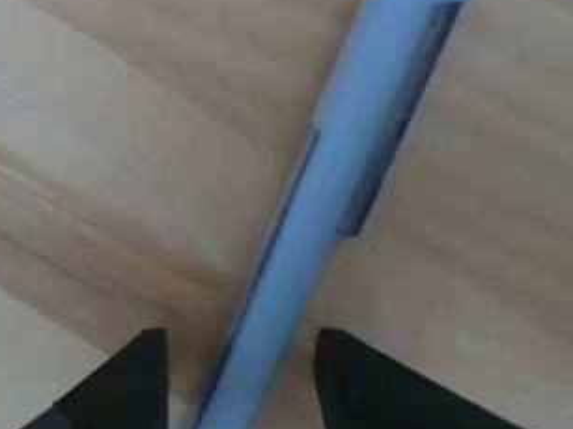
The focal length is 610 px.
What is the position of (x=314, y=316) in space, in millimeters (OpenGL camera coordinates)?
(4, -18, -106)

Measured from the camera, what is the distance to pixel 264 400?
0.107 meters

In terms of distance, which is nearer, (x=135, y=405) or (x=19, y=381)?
(x=135, y=405)

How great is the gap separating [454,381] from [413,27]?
2.36 inches

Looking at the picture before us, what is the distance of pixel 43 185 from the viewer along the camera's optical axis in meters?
0.100

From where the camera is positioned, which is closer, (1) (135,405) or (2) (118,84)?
(1) (135,405)

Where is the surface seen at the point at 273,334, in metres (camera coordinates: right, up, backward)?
(-0.002, -0.020, -0.101)

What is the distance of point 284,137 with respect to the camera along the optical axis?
0.102m

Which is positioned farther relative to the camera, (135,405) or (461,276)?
(461,276)

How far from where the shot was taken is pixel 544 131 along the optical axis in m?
0.106

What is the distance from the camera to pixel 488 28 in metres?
0.103

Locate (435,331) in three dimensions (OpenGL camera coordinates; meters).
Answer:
(0.025, -0.020, -0.108)

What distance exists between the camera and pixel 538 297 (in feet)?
0.358

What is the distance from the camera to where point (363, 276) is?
4.18 inches

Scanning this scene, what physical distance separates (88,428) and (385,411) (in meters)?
0.038

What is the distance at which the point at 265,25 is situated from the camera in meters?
0.100

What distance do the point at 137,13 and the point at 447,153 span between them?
55mm

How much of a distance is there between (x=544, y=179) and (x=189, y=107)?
0.059m

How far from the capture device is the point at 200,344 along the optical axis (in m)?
0.105

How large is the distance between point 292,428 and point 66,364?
0.140 feet
